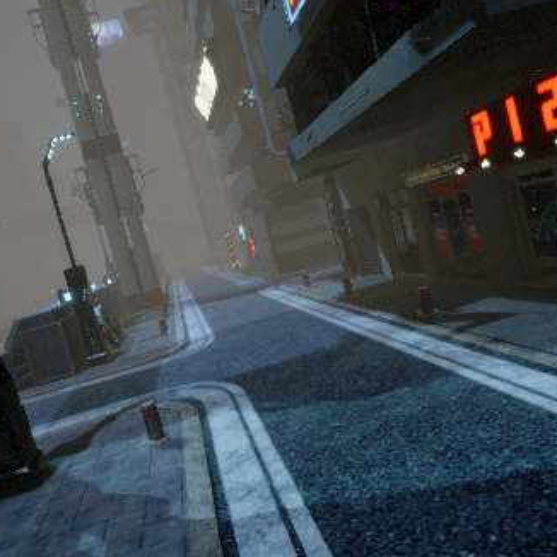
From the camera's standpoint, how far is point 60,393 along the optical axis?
13190 mm

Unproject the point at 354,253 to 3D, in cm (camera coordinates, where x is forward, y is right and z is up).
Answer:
(2102, 278, 92)

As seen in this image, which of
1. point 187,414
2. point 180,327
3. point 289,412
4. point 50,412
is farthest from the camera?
point 180,327

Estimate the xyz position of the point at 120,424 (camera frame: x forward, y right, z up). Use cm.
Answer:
(925, -277, -254)

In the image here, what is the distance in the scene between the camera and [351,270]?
2184 cm

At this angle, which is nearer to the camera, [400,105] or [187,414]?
[187,414]

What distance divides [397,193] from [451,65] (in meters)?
9.20

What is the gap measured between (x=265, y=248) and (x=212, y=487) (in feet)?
90.1

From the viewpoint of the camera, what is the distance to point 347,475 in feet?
18.2

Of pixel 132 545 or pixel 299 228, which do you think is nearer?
pixel 132 545

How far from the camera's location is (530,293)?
11.2m

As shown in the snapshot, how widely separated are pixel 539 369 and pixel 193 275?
5171 centimetres

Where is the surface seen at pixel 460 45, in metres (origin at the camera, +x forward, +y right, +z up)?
(6.60, 2.07, 2.70)

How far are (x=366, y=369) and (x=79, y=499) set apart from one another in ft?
15.5

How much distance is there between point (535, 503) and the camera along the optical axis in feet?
14.5

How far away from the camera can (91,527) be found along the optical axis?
224 inches

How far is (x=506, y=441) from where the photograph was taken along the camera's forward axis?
5519 mm

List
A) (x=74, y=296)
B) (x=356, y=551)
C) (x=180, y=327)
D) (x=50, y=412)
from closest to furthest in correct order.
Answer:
(x=356, y=551) → (x=50, y=412) → (x=74, y=296) → (x=180, y=327)

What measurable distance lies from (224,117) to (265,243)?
1051 cm

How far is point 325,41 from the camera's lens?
10.9m

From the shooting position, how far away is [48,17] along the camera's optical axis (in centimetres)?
2919

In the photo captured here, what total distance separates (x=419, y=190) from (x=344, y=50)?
18.6ft

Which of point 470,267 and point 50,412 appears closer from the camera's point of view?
point 50,412
